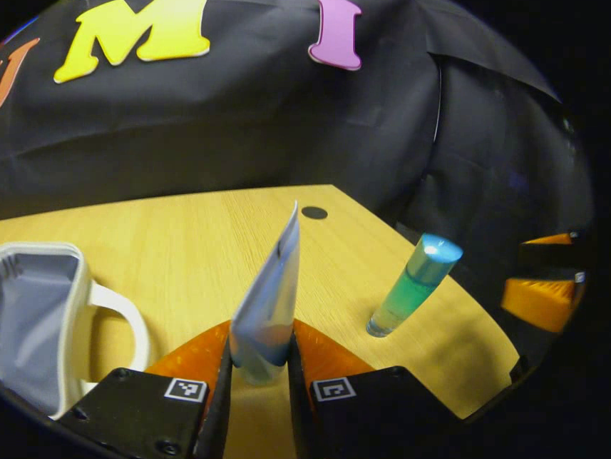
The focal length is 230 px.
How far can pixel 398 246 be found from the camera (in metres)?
0.38

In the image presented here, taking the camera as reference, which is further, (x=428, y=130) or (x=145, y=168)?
(x=428, y=130)

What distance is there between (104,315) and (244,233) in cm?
24.6

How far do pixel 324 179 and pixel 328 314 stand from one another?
398 millimetres

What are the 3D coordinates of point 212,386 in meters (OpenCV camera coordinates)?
(-0.033, 0.071, 0.063)

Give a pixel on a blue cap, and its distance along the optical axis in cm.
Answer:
(433, 258), 14.6 cm

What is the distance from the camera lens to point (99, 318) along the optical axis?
153 mm

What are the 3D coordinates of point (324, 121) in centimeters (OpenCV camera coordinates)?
(5.3, -27.4, 45.8)

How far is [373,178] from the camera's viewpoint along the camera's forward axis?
1.977 ft

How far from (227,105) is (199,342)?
1.421ft

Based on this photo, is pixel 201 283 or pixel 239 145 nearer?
pixel 201 283

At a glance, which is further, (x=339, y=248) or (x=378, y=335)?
(x=339, y=248)

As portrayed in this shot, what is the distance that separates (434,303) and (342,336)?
15.5 centimetres

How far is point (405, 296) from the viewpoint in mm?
177

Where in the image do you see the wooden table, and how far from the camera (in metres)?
(181,230), 0.320 metres

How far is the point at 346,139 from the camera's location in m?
0.51

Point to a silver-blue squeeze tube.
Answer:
(270, 291)

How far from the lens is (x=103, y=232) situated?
271mm

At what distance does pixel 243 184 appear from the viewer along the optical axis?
46.9cm

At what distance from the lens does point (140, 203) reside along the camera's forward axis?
0.36 m

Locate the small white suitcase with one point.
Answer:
[24, 316]
